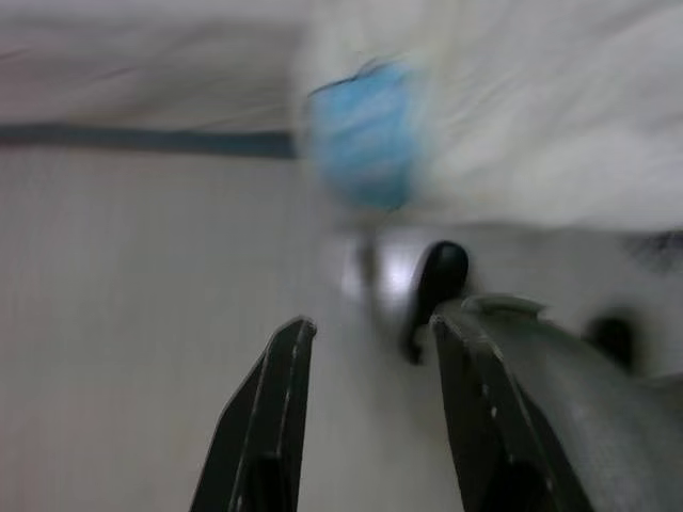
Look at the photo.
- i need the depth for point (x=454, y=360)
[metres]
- 0.097 metres
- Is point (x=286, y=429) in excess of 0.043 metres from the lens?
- yes
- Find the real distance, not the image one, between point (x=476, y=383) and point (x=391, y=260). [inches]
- 21.7 inches
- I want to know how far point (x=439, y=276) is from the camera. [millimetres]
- 599 millimetres
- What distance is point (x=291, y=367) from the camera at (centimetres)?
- 8.6 centimetres
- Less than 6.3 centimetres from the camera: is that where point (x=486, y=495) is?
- no
